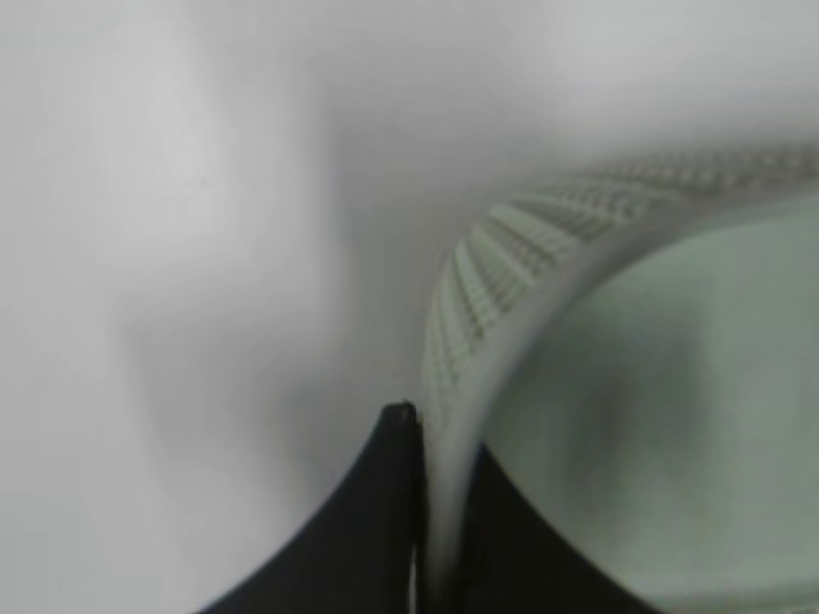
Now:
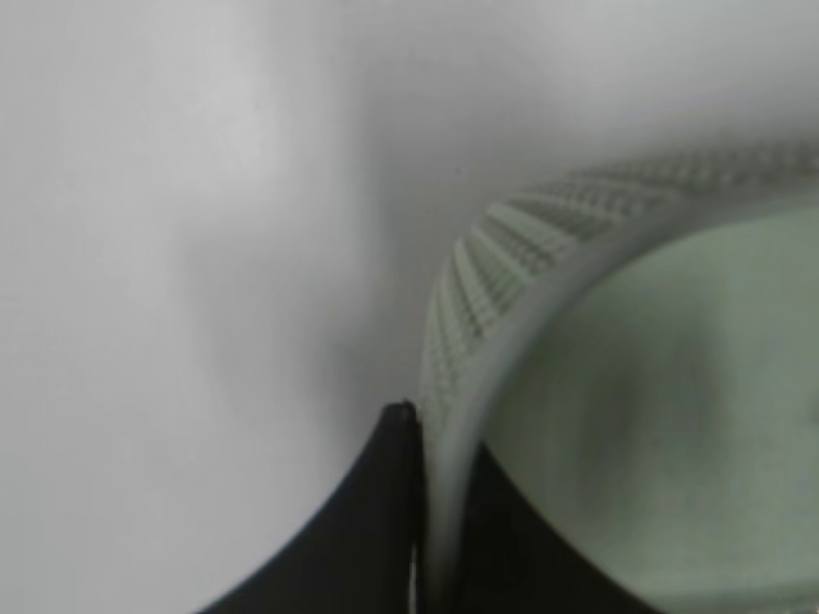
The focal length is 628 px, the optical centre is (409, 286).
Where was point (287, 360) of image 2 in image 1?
[252, 472]
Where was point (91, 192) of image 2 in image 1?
[20, 286]
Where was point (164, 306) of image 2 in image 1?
[106, 414]
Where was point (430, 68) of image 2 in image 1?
[427, 149]
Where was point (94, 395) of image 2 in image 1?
[21, 515]
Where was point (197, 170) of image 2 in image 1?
[149, 261]
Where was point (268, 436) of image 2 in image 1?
[227, 558]
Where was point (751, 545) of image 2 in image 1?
out of view
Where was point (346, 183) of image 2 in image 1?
[326, 275]
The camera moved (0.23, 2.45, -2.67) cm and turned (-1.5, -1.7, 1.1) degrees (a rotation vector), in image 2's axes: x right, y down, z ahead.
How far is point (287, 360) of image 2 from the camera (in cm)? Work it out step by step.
Same point in image 1: (252, 472)
Lens distortion: small
With the camera's turn undone = (252, 472) rotated by (1.5, 1.7, -1.1) degrees = (276, 456)
Shift in y = 456 - 360 = 96 px
Pixels from centre = 456 - 286 = 170 px
Depth = (focal length · move down - pixels from centre · move ahead) / shift = (628 · 2.45 - 170 · (-2.67)) / 96 = (1538.6 - (-453.9)) / 96 = 1992.5 / 96 = 20.8 cm
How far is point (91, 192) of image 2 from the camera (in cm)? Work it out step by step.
Same point in image 1: (20, 286)
Lens distortion: small
With the camera's turn undone = (20, 286) rotated by (1.5, 1.7, -1.1) degrees = (45, 277)
Shift in y = 277 - 192 = 85 px
Pixels from centre = 277 - 286 = -9 px
Depth = (focal length · move down - pixels from centre · move ahead) / shift = (628 · 2.45 - (-9) · (-2.67)) / 85 = (1538.6 - 24.03) / 85 = 1514.57 / 85 = 17.8 cm
